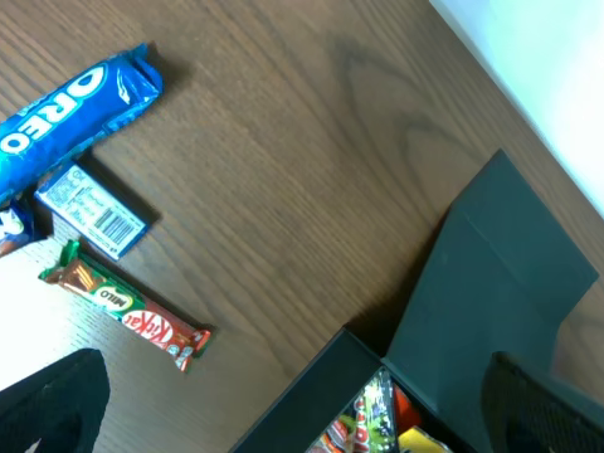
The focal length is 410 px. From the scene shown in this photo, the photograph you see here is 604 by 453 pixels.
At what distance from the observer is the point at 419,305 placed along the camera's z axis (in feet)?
1.141

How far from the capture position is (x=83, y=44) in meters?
0.313

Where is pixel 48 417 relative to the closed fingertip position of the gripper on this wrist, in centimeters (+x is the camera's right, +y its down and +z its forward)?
(-4.3, 0.1, -2.2)

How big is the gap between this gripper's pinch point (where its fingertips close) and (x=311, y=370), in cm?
29.1

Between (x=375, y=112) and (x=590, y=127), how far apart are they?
0.212 meters

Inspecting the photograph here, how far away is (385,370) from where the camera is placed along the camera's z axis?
34.3 centimetres

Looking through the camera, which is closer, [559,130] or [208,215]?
[208,215]

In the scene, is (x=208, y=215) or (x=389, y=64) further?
(x=389, y=64)

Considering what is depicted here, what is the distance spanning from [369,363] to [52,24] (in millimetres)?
367

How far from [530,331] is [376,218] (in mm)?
208

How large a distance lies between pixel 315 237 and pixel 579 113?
280 mm

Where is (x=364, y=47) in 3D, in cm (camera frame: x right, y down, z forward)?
(5.7, -16.4, 37.4)

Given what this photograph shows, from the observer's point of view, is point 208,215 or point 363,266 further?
point 363,266

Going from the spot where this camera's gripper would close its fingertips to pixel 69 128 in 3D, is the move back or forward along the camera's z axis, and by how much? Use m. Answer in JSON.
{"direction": "forward", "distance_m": 0.186}

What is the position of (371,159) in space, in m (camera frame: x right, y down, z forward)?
(0.065, -0.063, 0.387)

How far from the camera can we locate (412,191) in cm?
40.2

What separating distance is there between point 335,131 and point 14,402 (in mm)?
339

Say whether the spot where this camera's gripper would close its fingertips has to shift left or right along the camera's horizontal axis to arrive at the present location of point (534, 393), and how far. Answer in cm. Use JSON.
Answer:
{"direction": "right", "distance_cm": 4.7}

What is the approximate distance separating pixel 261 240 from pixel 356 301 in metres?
0.112

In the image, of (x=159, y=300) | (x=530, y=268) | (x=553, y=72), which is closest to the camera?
(x=159, y=300)

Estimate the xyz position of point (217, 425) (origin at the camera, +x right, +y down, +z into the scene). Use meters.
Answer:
(-0.078, 0.184, 0.373)

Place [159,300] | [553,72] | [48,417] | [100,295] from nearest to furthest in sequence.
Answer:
[48,417], [100,295], [159,300], [553,72]

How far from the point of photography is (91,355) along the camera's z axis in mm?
89

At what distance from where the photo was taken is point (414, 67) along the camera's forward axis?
39.0cm

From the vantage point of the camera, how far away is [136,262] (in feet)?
1.113

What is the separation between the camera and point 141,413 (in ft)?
1.158

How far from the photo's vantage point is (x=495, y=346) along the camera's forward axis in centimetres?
39.3
